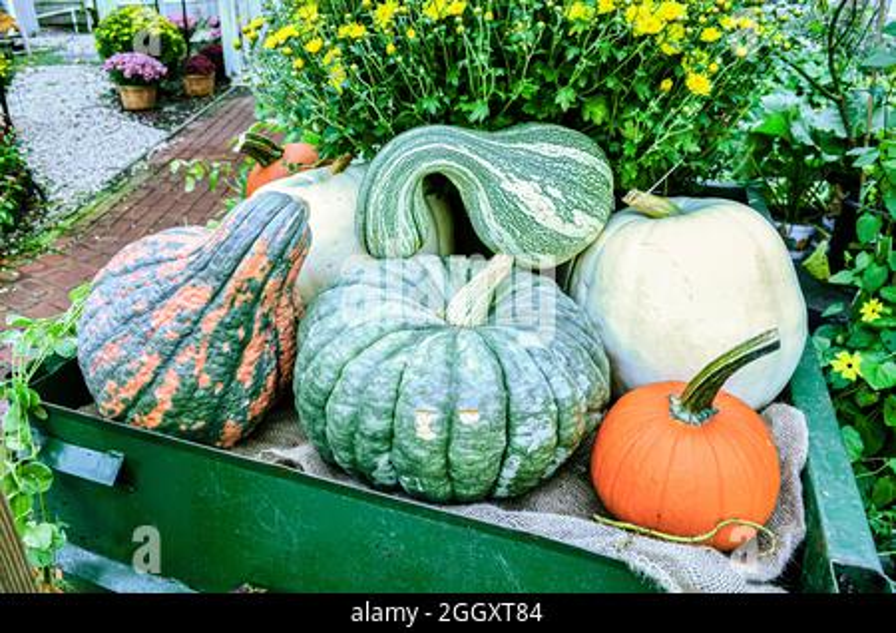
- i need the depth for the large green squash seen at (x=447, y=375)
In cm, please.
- 118.8 cm, roughly.
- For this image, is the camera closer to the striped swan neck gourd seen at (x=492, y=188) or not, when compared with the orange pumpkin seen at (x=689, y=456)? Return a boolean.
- false
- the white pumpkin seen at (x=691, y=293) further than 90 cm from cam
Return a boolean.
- true
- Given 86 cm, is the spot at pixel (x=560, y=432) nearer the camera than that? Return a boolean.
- false
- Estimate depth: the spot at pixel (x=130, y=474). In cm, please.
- Its depth is about 123.6 cm.
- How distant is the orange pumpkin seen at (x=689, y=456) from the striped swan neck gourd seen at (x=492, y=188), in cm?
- That's roughly 38.2 cm.
